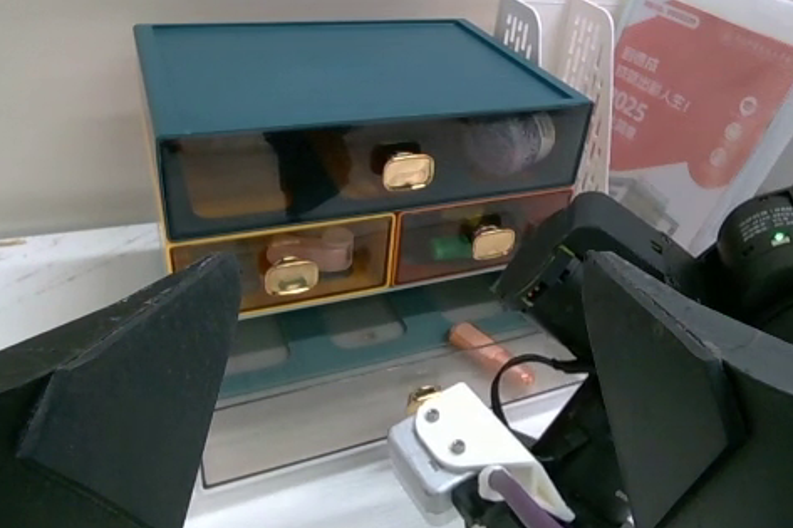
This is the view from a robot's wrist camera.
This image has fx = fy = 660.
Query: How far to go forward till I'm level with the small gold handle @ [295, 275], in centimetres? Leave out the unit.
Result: 16.7
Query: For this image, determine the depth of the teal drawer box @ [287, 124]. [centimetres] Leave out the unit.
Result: 42.3
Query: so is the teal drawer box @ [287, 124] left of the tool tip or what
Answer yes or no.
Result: Yes
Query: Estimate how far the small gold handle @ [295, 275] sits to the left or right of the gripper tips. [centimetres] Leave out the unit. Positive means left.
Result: 9.0
